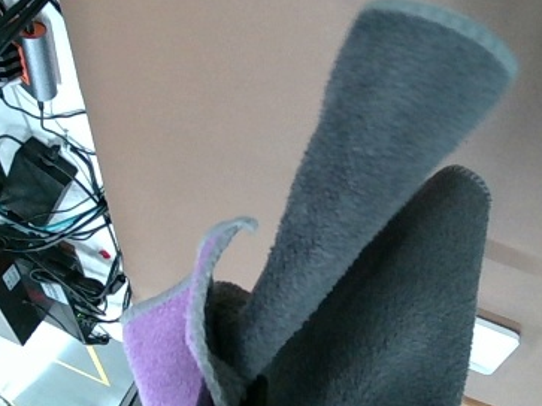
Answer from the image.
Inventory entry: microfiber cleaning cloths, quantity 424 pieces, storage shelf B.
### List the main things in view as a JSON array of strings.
["grey and purple cloth", "brown tabletop", "black cables", "black boxes", "white object"]

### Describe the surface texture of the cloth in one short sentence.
The cloth has a soft, fuzzy, plush-looking surface.

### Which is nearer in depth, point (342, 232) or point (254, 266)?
point (342, 232)

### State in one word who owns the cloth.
Unknown

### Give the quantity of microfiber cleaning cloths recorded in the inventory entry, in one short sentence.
The inventory entry records 424 pieces.

